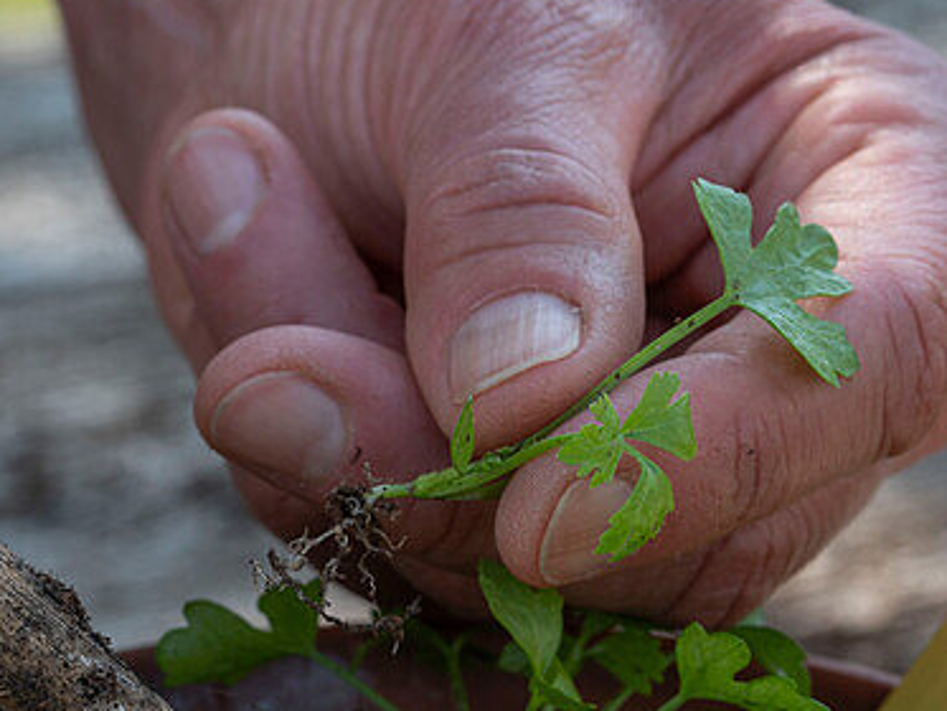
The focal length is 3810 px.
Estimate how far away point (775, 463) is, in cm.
40.7
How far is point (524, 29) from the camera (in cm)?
44.8
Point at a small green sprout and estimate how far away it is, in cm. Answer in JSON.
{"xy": [663, 394], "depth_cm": 37.5}
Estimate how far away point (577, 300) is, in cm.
40.5
